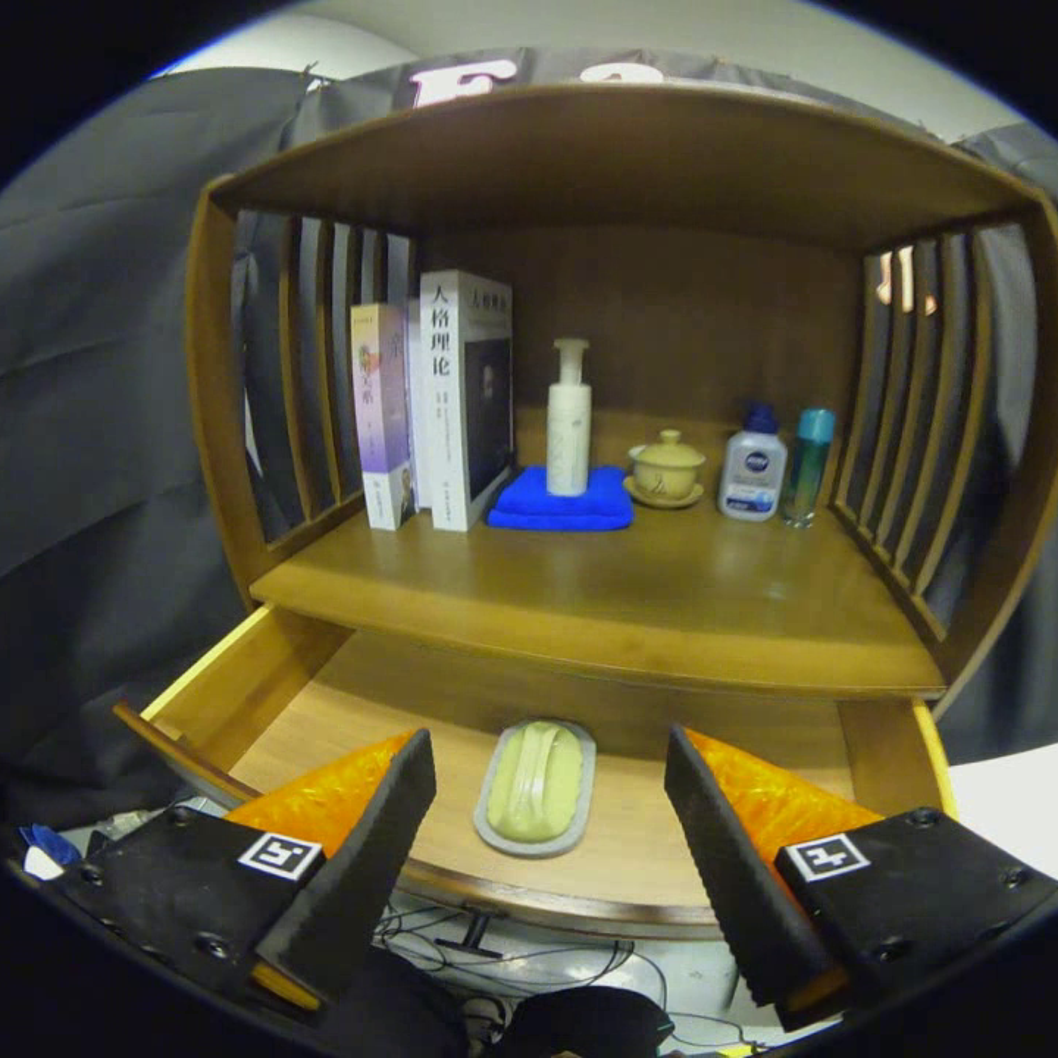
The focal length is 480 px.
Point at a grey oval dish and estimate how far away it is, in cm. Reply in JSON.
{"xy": [487, 817], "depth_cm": 26.0}
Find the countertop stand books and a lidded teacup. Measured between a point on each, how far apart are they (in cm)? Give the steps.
Countertop stand books: at (434, 397), depth ≈ 38.3 cm
Lidded teacup: at (666, 468), depth ≈ 46.6 cm
Difference across the image ≈ 22.0 cm
Depth difference = 46.6 - 38.3 = 8.3 cm
Total distance = √(difference across the image² + depth difference²) = √(22.0² + 8.3²) = 23.5 cm
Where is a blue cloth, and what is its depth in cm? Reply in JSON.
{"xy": [560, 503], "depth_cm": 44.8}
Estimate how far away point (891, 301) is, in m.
0.329
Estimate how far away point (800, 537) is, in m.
0.447
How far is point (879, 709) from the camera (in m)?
0.280
